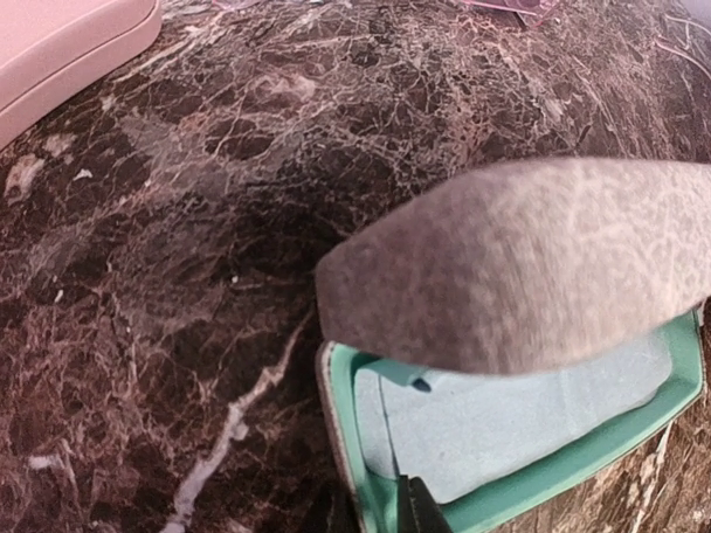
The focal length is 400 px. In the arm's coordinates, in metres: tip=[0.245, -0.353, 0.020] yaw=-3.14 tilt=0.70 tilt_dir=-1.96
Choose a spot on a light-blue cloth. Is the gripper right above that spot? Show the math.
Light-blue cloth: pixel (461, 435)
Spot straight below the gripper: (373, 494)
Error right in the image ≈ 0.028 m
Error up in the image ≈ 0.013 m
Image right, in the arm's axes = (cos(yaw), sin(yaw)) = (cos(-3.14), sin(-3.14)) = (-1.000, -0.002)
Image up, in the arm's axes = (-sin(yaw), cos(yaw)) = (0.002, -1.000)
Move = error right · image right + error up · image up = 0.028 · (-1.000, -0.002) + 0.013 · (0.002, -1.000) = (-0.028, -0.013) m
Target = tip + move = (0.245, -0.353) + (-0.028, -0.013) = (0.217, -0.366) m
Length of the move = √((-0.028)² + (-0.013)²) = 0.031 m
Lined up (within 0.02 m)? 0.031 ≥ 0.02, so no
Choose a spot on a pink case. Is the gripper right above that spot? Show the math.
Pink case: pixel (59, 46)
Spot straight below the gripper: (373, 494)
Error right in the image ≈ -0.093 m
Error up in the image ≈ 0.112 m
Image right, in the arm's axes = (cos(yaw), sin(yaw)) = (cos(-3.14), sin(-3.14)) = (-1.000, -0.002)
Image up, in the arm's axes = (-sin(yaw), cos(yaw)) = (0.002, -1.000)
Move = error right · image right + error up · image up = -0.093 · (-1.000, -0.002) + 0.112 · (0.002, -1.000) = (0.093, -0.112) m
Target = tip + move = (0.245, -0.353) + (0.093, -0.112) = (0.338, -0.465) m
Length of the move = √(0.093² + (-0.112)²) = 0.146 m
Lined up (within 0.02 m)? 0.146 ≥ 0.02, so no
